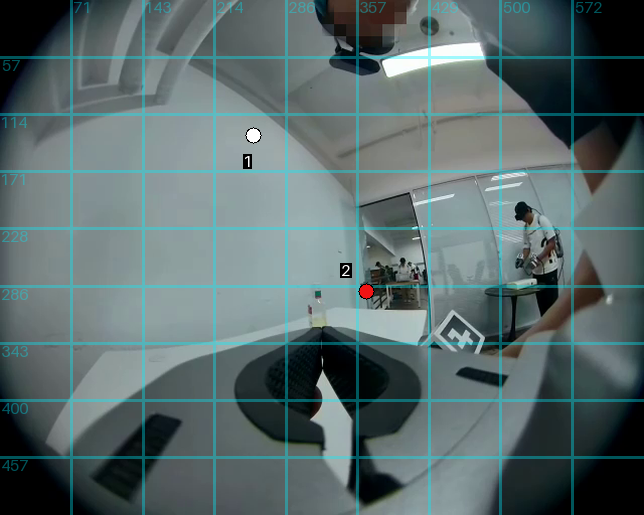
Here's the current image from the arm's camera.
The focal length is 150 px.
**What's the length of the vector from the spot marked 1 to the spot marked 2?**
about 233.9 centimetres

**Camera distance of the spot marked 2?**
about 231.1 centimetres

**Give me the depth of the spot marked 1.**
about 83.7 centimetres

